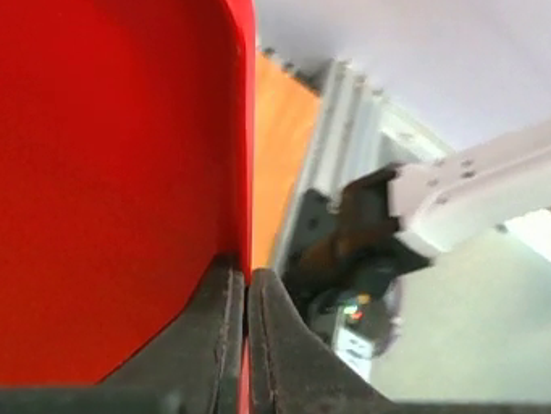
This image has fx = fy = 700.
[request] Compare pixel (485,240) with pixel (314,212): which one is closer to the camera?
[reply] pixel (314,212)
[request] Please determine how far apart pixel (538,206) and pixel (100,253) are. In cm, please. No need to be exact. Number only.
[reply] 42
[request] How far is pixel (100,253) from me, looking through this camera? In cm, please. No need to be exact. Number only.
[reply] 15
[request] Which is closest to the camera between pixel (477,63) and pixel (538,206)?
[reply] pixel (538,206)
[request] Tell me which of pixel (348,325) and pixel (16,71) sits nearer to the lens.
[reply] pixel (16,71)
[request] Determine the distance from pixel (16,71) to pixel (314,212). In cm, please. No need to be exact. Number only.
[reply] 61
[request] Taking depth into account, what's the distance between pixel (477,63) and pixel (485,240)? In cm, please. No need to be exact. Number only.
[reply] 22
